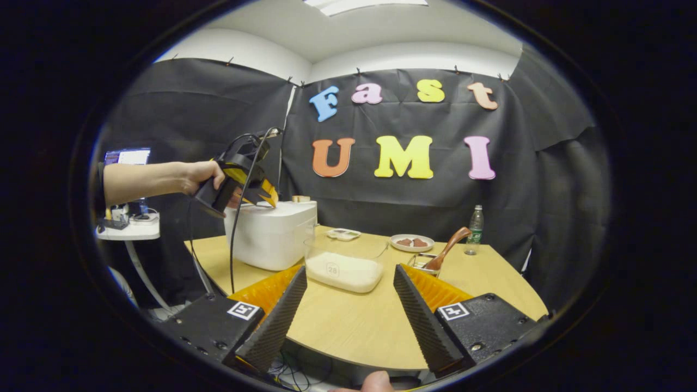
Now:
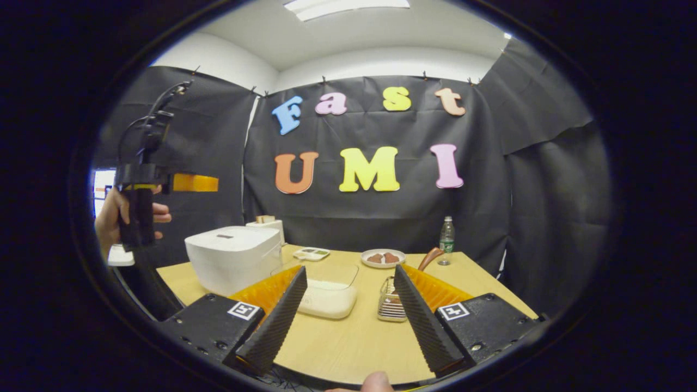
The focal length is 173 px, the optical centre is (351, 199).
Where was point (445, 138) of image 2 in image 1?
[479, 130]
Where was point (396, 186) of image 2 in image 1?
[430, 174]
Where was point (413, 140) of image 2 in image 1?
[447, 130]
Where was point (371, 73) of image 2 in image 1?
[404, 66]
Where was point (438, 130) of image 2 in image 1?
[472, 122]
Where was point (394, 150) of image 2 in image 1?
[429, 139]
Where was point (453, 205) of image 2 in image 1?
[486, 196]
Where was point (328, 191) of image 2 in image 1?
[363, 176]
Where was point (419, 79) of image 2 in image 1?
[451, 73]
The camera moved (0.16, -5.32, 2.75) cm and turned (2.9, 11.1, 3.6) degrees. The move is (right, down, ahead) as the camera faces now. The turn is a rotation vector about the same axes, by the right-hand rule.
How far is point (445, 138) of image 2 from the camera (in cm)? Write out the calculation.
In image 1: (479, 130)
Lens distortion: too large to triangulate
Estimated depth ≈ 92.0 cm
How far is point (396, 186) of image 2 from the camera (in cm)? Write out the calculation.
In image 1: (430, 174)
Lens distortion: too large to triangulate
Estimated depth ≈ 97.9 cm
